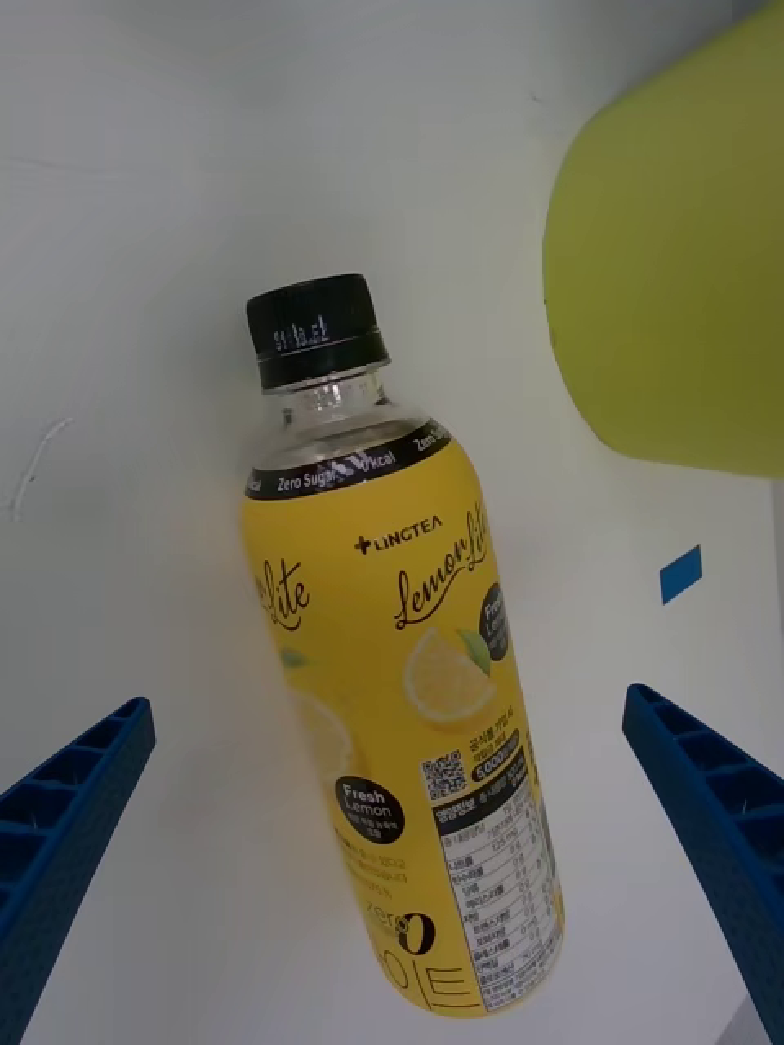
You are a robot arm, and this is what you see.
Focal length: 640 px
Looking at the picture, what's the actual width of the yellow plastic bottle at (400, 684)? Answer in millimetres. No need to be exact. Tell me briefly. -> Best guess: 60 mm.
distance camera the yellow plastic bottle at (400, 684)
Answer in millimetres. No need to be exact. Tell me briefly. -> About 150 mm from the camera.
